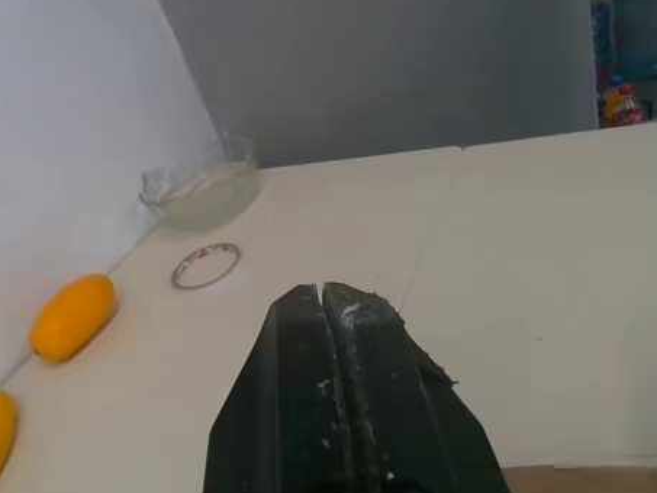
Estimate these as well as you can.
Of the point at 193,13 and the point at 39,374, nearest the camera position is the point at 39,374.
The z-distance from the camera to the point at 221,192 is 741 mm.
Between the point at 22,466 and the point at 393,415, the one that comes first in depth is the point at 393,415.
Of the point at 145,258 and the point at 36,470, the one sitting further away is the point at 145,258.
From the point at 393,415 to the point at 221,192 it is 697 mm.
